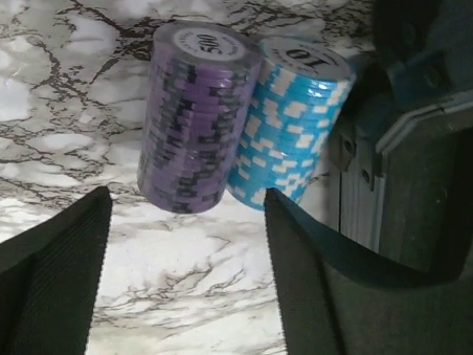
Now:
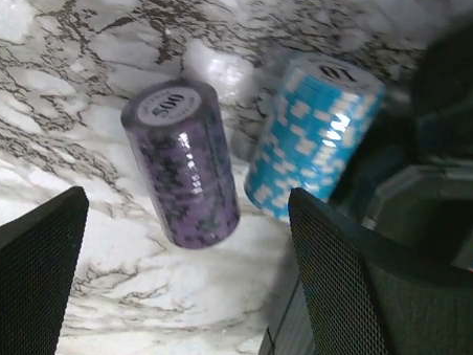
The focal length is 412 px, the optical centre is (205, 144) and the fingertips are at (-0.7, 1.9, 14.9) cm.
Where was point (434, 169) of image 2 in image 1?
[429, 110]
